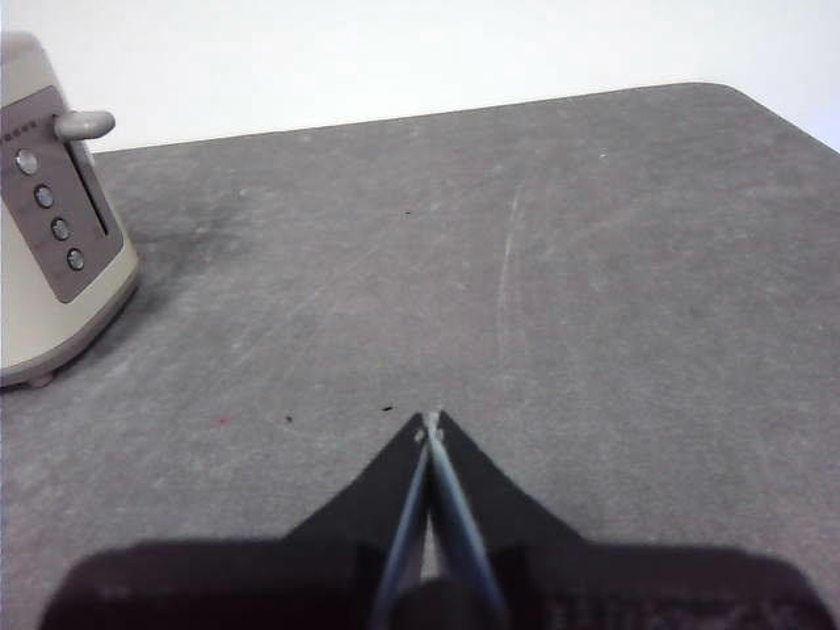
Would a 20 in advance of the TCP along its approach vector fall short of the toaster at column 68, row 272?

Nope.

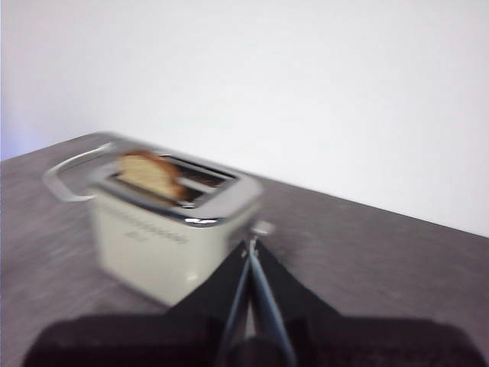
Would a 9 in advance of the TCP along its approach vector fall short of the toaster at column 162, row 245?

Yep.

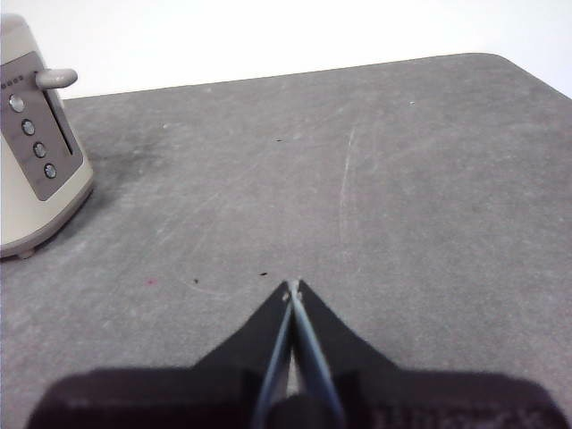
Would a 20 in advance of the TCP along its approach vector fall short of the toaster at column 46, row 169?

Nope.

